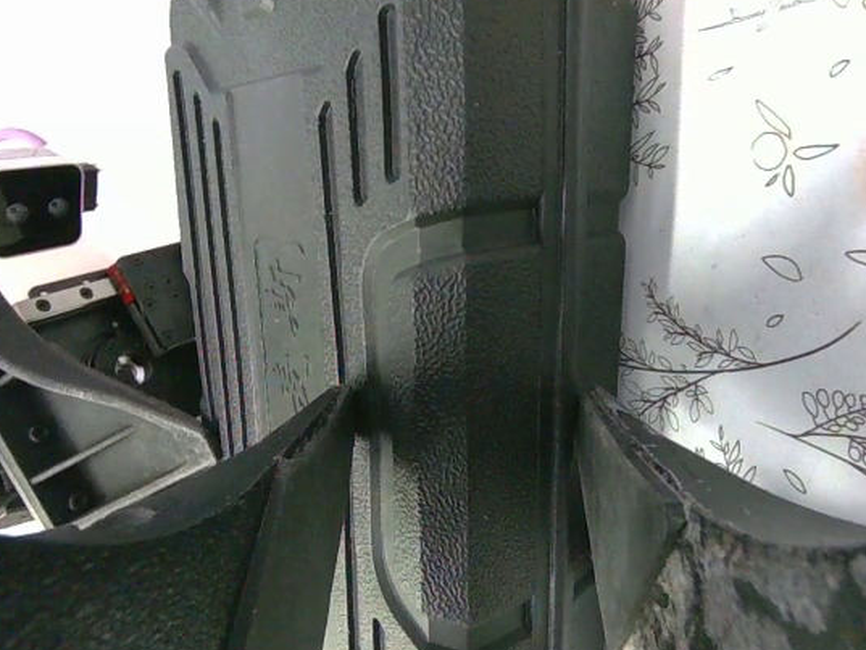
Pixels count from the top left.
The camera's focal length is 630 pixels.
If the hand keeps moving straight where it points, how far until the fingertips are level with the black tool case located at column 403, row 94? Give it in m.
Close to 0.024 m.
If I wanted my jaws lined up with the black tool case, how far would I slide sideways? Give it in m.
Best guess: 0.012 m to the left.
